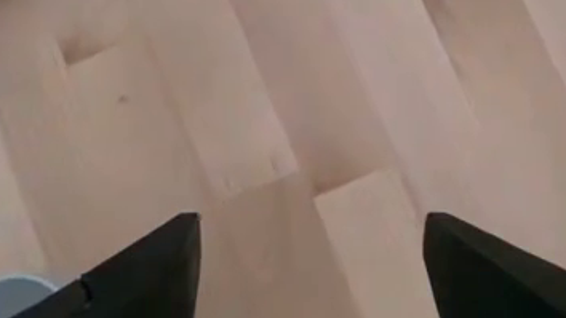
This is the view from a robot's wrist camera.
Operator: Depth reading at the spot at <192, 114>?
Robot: 10.7 inches.
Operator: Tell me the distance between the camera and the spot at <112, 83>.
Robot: 10.8 inches.
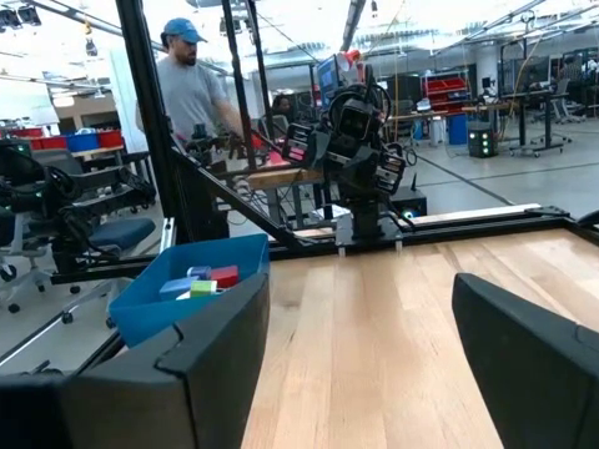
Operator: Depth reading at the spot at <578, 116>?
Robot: 222.6 inches.
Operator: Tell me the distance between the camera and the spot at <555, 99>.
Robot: 220.7 inches.
